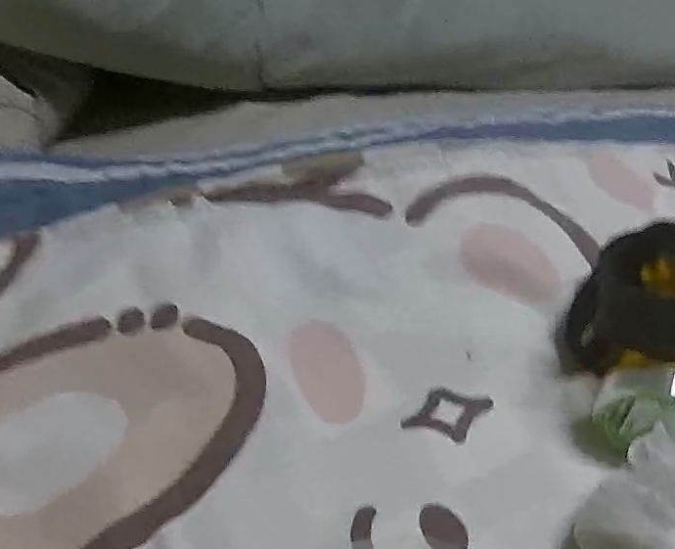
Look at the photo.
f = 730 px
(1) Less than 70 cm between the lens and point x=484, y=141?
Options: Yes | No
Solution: Yes
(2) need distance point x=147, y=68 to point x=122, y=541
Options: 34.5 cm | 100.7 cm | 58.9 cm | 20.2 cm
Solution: 34.5 cm
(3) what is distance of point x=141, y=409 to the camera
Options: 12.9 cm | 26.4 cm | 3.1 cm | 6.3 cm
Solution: 26.4 cm
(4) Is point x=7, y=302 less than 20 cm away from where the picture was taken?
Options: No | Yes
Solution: No
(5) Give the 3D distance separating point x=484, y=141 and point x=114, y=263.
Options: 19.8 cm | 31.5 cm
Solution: 19.8 cm
